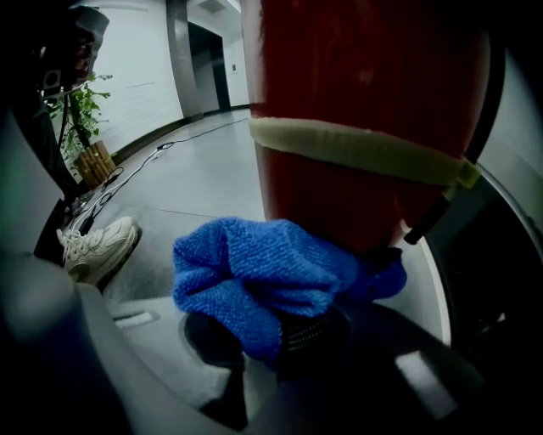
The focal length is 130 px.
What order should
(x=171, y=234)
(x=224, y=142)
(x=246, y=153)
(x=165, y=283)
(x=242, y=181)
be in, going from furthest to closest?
(x=224, y=142), (x=246, y=153), (x=242, y=181), (x=171, y=234), (x=165, y=283)

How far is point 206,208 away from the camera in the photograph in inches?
9.78

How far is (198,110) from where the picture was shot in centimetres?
211.1

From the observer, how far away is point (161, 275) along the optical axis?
151 mm

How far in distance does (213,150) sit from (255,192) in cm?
41.6

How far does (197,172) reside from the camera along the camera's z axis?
371 mm

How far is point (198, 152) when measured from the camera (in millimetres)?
533

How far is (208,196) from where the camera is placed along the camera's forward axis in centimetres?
27.6

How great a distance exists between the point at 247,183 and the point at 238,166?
10.6 centimetres

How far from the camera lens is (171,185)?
332mm

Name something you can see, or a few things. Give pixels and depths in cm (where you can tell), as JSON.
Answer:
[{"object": "fire extinguisher", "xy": [357, 86]}, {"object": "cloth", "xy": [246, 271], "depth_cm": 6.6}]

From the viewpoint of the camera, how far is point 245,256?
6.7 cm

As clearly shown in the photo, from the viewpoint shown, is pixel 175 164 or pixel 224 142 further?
pixel 224 142

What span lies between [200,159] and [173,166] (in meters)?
0.127

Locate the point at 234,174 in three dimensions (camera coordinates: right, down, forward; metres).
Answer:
(-0.103, -0.117, 0.339)

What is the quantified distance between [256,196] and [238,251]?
207 millimetres

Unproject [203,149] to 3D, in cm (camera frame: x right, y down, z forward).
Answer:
(-34.7, -34.3, 56.0)

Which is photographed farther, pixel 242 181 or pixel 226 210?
pixel 242 181
